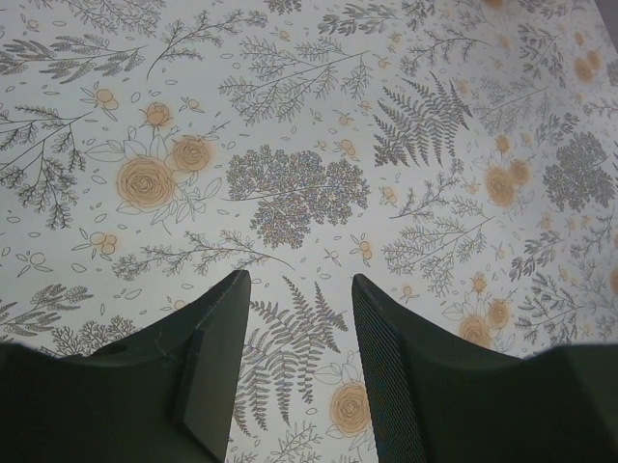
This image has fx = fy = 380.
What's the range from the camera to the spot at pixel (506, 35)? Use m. ~0.482 m
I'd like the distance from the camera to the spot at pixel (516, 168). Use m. ~0.438 m
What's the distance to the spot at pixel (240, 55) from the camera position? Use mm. ~327 mm
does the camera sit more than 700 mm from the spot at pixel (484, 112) no
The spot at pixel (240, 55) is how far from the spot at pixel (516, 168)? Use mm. ~332 mm
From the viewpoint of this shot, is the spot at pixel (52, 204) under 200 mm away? no
